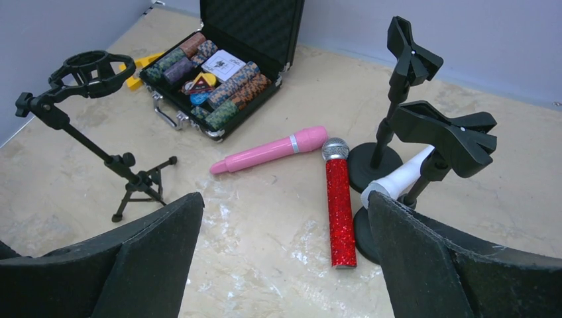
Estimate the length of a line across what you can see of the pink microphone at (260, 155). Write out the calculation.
Physical size ≈ 23.4 cm
Opposite edges: (210, 172), (327, 133)
Apparent size = √((327 − 210)² + (172 − 133)²) = 123 px
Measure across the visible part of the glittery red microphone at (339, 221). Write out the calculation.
Physical size ≈ 22.5 cm
Opposite edges: (334, 137), (343, 268)
Apparent size = √((343 − 334)² + (268 − 137)²) = 131 px
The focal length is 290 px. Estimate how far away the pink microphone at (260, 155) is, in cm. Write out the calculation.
Distance from the camera = focal length × physical size / apparent size = 290 × 23.4 / 123 = 55.2 cm
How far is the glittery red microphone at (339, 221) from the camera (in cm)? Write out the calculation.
Distance from the camera = focal length × physical size / apparent size = 290 × 22.5 / 131 = 49.8 cm
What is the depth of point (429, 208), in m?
0.496
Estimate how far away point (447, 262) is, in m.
0.076
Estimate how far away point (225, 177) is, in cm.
56.6
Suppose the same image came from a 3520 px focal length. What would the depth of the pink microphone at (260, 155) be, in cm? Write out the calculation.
Distance from the camera = focal length × physical size / apparent size = 3520 × 23.4 / 123 = 669.7 cm
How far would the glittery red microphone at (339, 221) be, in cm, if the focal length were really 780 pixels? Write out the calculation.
Distance from the camera = focal length × physical size / apparent size = 780 × 22.5 / 131 = 134.0 cm
